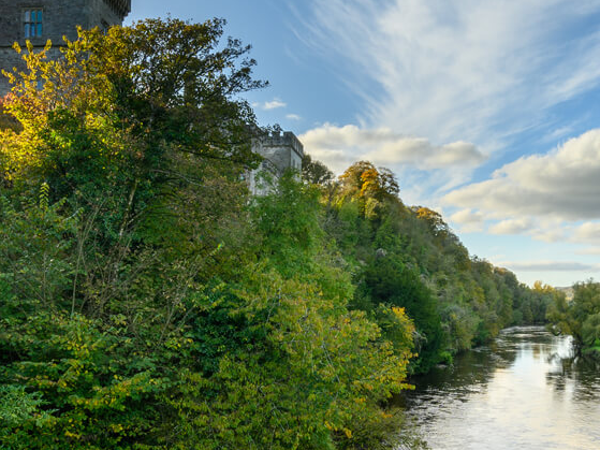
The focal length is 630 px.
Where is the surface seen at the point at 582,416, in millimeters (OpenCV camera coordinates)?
(15612, 10547, 32883)

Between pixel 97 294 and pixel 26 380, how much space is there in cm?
231

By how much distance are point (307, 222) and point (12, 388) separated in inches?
694

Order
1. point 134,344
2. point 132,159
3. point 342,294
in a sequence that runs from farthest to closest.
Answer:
point 342,294 → point 132,159 → point 134,344

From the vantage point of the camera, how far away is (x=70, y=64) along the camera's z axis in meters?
21.4

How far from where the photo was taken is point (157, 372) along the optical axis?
41.3ft

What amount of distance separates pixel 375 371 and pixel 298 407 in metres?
2.88

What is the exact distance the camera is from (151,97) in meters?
20.1

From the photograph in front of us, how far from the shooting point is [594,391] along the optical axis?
4033cm

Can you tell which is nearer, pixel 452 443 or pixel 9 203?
pixel 9 203

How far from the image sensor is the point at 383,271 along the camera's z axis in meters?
48.6

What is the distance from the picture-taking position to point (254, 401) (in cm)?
1288

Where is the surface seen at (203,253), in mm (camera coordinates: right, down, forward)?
(-2527, 807, 17071)

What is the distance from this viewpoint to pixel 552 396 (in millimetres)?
38190

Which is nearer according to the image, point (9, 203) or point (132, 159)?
point (9, 203)

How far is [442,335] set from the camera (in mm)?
48090

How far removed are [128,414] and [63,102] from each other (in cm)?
1207

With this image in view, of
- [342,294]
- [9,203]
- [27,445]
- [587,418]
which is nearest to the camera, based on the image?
[27,445]

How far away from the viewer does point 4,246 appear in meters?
13.0

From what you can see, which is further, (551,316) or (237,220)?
(551,316)

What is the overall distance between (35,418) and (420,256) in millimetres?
60607

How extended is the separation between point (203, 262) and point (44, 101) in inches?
344

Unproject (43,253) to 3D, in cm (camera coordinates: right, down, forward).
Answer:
(-509, 61, 1304)
